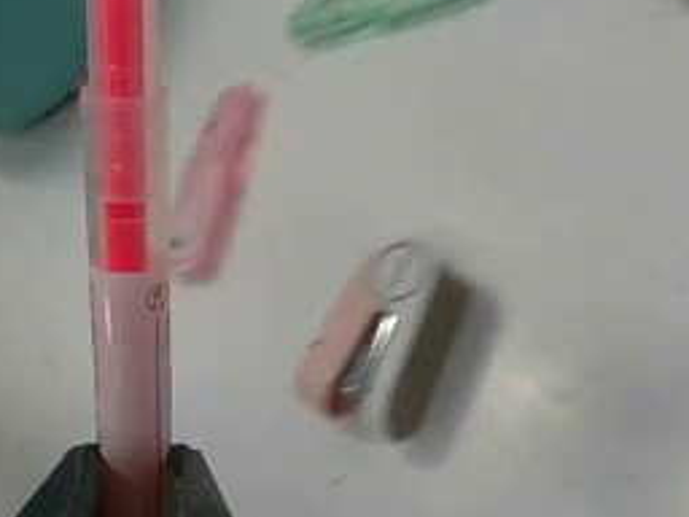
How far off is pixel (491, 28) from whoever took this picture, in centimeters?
40.2 cm or so.
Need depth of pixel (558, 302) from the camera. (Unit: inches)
The depth is 13.7 in.
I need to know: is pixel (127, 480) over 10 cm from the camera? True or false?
True.
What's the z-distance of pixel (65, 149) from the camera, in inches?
Maybe 20.1 in.
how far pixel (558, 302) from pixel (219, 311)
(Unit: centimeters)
Roughly 13.7 cm in a straight line.
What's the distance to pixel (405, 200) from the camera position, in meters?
Its depth is about 0.393 m.
